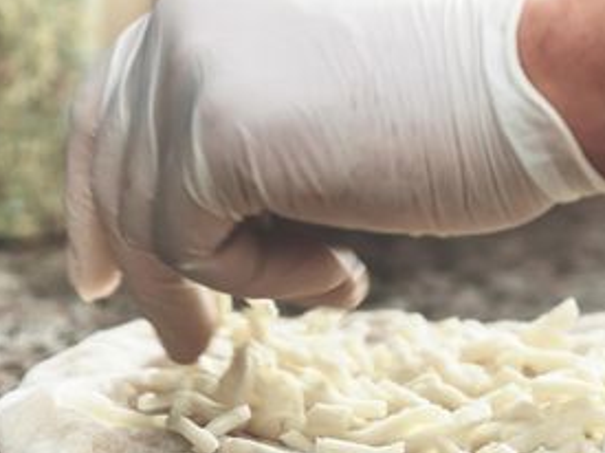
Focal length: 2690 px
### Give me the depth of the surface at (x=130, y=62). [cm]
86.0 centimetres from the camera.

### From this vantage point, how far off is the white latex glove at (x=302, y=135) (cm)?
It's roughly 81.2 centimetres from the lens.

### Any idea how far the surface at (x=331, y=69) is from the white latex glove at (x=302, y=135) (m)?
~0.023 metres

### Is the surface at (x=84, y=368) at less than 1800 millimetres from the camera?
yes

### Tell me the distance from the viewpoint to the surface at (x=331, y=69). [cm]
Roughly 81.9 centimetres.

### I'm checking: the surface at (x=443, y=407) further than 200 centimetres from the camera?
no

